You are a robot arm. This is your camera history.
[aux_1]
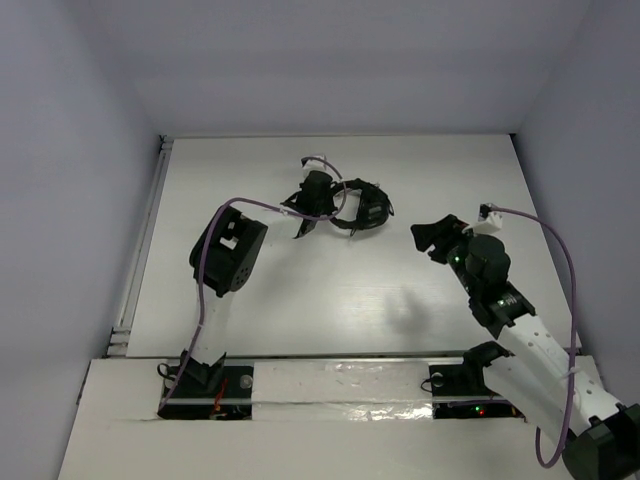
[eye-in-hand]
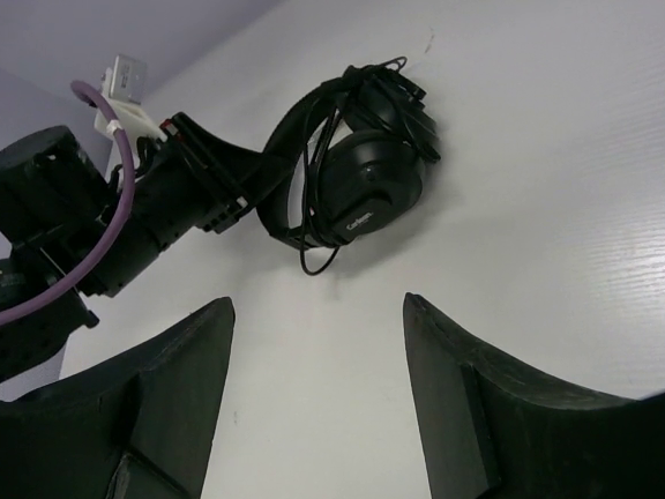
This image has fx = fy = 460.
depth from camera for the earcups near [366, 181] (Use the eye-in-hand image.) 318 millimetres
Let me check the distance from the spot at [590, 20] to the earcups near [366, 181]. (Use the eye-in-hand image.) 191 millimetres
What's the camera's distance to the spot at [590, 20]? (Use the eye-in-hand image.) 312 millimetres
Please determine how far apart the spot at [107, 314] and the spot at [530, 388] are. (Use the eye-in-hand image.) 678 millimetres
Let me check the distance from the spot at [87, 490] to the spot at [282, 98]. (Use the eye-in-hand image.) 508 millimetres
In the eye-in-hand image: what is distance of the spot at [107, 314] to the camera 649 millimetres
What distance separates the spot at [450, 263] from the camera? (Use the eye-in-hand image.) 326 millimetres
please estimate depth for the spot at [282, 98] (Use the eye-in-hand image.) 527 millimetres
